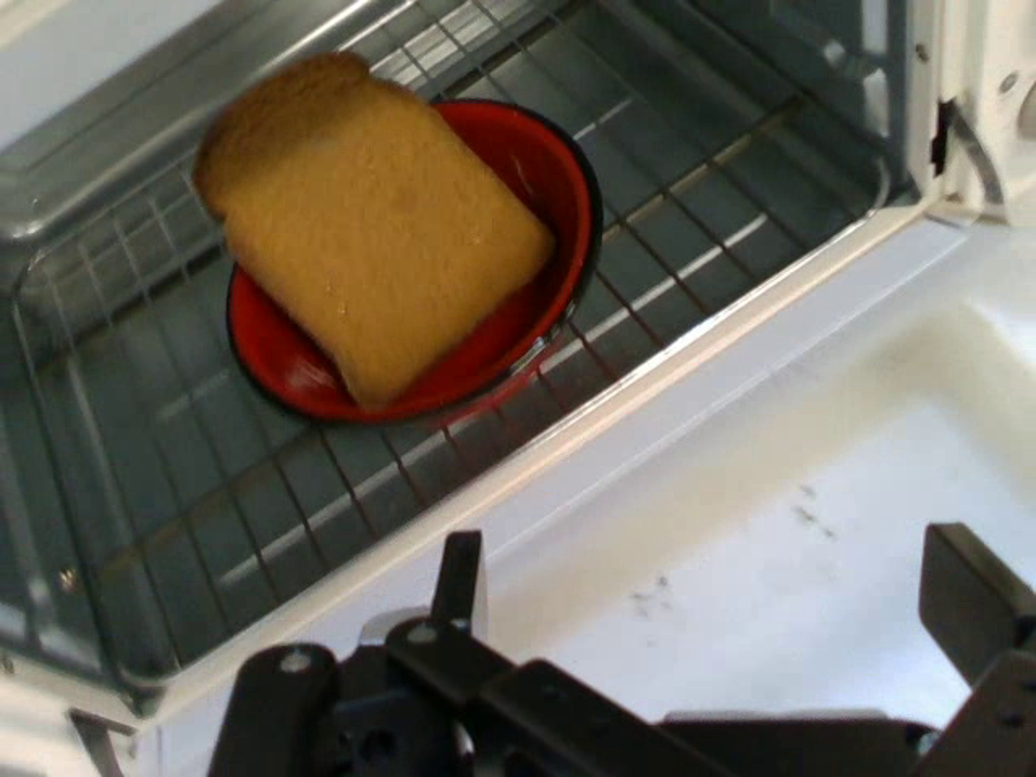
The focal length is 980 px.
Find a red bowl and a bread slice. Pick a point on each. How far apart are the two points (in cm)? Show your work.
Red bowl: at (534, 157), depth ≈ 39.8 cm
Bread slice: at (358, 209), depth ≈ 40.0 cm
Difference in the image plane ≈ 7.5 cm
Depth difference = 40.0 - 39.8 = 0.2 cm
Distance = √(difference in the image plane² + depth difference²) = √(7.5² + 0.2²) = 7.5 cm
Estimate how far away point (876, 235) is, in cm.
40.0
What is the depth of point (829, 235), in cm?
43.0
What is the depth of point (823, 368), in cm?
39.5
